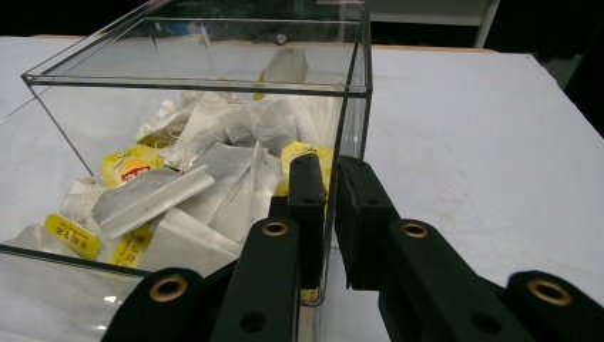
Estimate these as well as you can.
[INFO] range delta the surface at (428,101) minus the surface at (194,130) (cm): 13.1
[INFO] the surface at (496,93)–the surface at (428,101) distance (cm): 7.6
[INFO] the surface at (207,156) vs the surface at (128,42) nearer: surface at (207,156)
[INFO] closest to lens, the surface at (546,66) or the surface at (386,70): surface at (386,70)
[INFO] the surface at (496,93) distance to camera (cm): 32.1
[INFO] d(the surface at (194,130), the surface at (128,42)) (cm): 7.4
